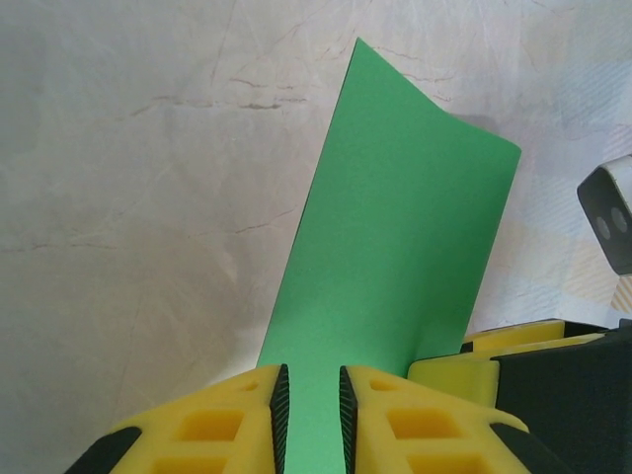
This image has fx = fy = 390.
is pixel column 618, row 212 more distant from the lens than pixel column 488, row 265
(Y/N)
N.
Are the camera and pixel column 495, row 32 separated by more than 300mm? (Y/N)
N.
Less than 200mm from the camera: is that where pixel column 559, row 417 is? (Y/N)
Y.
Find which of pixel column 285, row 179 and pixel column 431, row 314 lies farther from the camera.
Pixel column 431, row 314.
From the viewpoint of this shot, is pixel column 612, row 38 under 98mm away? (Y/N)
N.
How far is pixel column 618, row 212 to pixel column 488, row 265?
Approx. 62mm.
Taking depth into account, what's the distance between pixel column 431, row 314 and pixel column 495, row 32?
Approx. 111mm.
Not the pixel distance, the real one: how far is pixel column 559, row 417 from pixel column 285, row 179?
Approx. 99mm.
